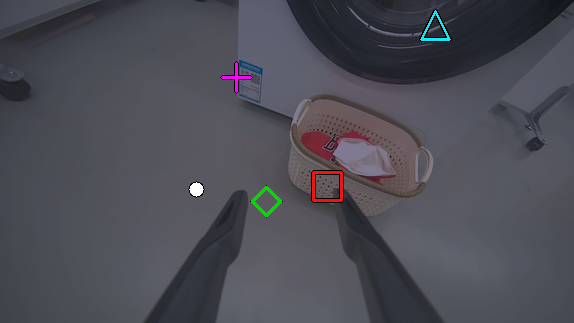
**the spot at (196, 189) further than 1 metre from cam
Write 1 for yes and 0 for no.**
0

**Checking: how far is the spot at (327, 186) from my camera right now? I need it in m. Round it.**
0.43 metres

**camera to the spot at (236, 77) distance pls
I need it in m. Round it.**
0.71 metres

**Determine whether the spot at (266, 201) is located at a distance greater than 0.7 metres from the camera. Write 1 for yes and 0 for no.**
0

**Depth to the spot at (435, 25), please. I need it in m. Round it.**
0.36 metres

